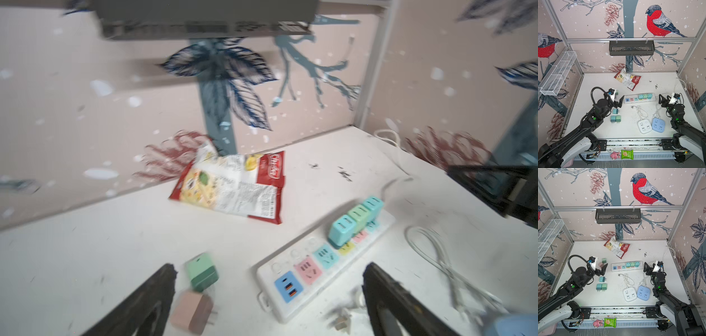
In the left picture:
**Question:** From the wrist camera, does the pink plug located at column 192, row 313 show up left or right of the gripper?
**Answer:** Left.

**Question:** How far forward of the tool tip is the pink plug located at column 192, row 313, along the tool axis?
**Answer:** Approx. 9.1 cm.

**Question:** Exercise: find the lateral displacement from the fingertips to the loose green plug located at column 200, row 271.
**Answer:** Left 10.9 cm.

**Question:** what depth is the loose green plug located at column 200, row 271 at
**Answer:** Approx. 31.4 cm.

